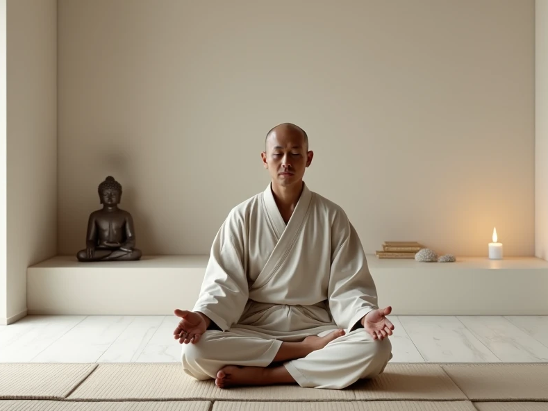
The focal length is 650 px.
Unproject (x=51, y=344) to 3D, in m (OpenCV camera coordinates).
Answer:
(-1.11, 0.69, 3.26)

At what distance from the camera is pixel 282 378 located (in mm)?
2430

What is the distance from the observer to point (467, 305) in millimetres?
3984

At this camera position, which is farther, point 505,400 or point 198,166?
point 198,166

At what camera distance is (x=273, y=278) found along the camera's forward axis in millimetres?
2610

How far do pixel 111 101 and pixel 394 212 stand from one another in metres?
2.13

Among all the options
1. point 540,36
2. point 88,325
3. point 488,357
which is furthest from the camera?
point 540,36

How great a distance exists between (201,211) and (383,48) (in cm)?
170

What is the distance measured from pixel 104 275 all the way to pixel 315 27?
7.22ft

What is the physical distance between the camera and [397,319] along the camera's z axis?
3884mm

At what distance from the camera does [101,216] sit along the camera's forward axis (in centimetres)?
432

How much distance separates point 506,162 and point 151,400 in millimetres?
3196

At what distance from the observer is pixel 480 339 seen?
3.35 meters

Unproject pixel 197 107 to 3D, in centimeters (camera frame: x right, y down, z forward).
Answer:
(-54, -68, 458)

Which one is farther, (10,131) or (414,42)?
(414,42)

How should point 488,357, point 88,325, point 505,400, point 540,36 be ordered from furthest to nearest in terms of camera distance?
point 540,36, point 88,325, point 488,357, point 505,400

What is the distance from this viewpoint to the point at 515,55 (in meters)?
4.50

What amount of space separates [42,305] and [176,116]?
1.55m

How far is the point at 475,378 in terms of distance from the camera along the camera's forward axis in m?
2.56

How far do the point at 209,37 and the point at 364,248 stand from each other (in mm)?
1833

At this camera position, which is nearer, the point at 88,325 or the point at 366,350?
the point at 366,350

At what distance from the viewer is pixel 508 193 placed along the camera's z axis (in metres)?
4.53

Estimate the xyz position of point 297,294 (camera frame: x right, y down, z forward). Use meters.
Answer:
(0.09, 0.36, 2.62)
